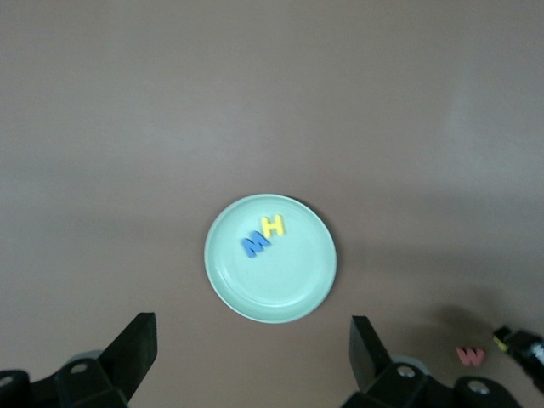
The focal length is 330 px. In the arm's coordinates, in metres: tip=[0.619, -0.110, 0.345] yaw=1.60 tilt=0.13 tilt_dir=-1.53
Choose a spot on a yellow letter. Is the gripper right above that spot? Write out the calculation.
Yellow letter: at (269, 227)
Spot straight below the gripper: (298, 227)
Gap right in the picture ≈ -0.044 m
Gap up in the picture ≈ 0.001 m
Picture right, in the arm's axes = (cos(yaw), sin(yaw)) = (cos(1.60), sin(1.60)) = (-0.029, 1.000)
Picture up, in the arm's axes = (-sin(yaw), cos(yaw)) = (-1.000, -0.029)
Move = gap right * picture right + gap up * picture up = -0.044 * (-0.029, 1.000) + 0.001 * (-1.000, -0.029) = (0.000, -0.044) m
New position = tip + move = (0.619, -0.110) + (0.000, -0.044) = (0.619, -0.154) m
Distance to move = sqrt(0.000^2 + (-0.044)^2) = 0.044 m
Lined up (within 0.02 m)? 0.044 >= 0.02, so no
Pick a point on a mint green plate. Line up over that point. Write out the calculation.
Mint green plate: at (274, 286)
Spot straight below the gripper: (298, 227)
Gap right in the picture ≈ -0.038 m
Gap up in the picture ≈ -0.095 m
Picture right, in the arm's axes = (cos(yaw), sin(yaw)) = (cos(1.60), sin(1.60)) = (-0.029, 1.000)
Picture up, in the arm's axes = (-sin(yaw), cos(yaw)) = (-1.000, -0.029)
Move = gap right * picture right + gap up * picture up = -0.038 * (-0.029, 1.000) + (-0.095) * (-1.000, -0.029) = (0.096, -0.035) m
New position = tip + move = (0.619, -0.110) + (0.096, -0.035) = (0.715, -0.145) m
Distance to move = sqrt(0.096^2 + (-0.035)^2) = 0.102 m
Lined up to begin with (within 0.02 m)? 0.102 >= 0.02, so no
